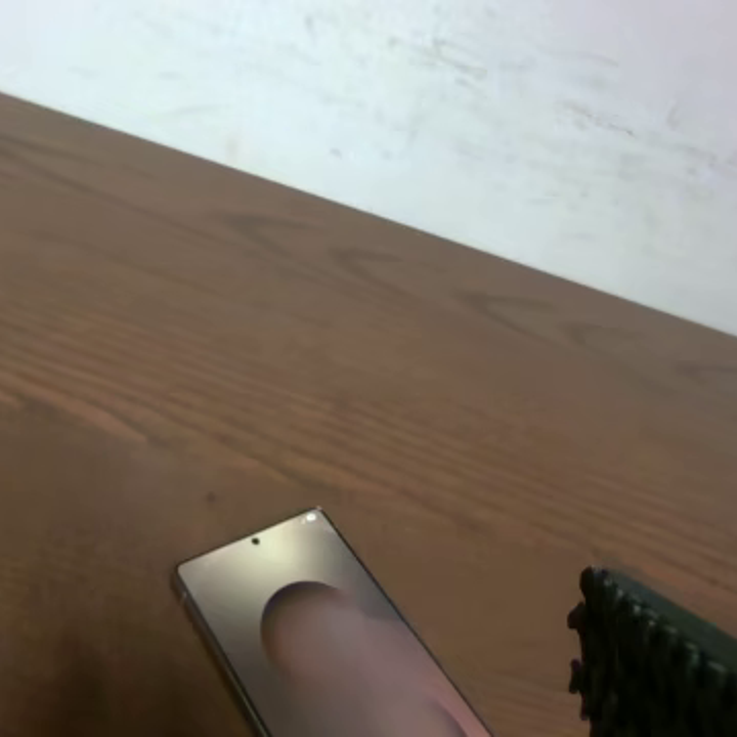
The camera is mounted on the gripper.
**If the gripper moves 5 centimetres in the direction it points, is it still short of the phone, or not?**
yes

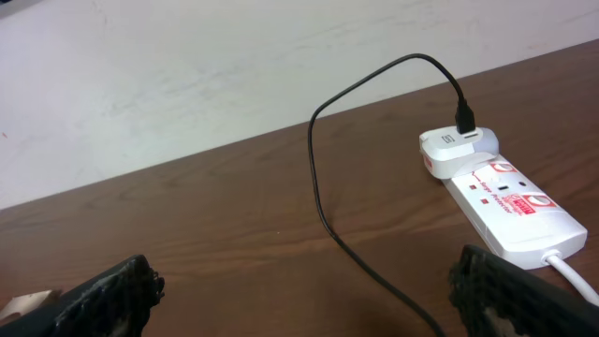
**If the gripper moves 27 centimetres in the direction it points, is it still short of the white adapter located at (456, 153), or not?**
no

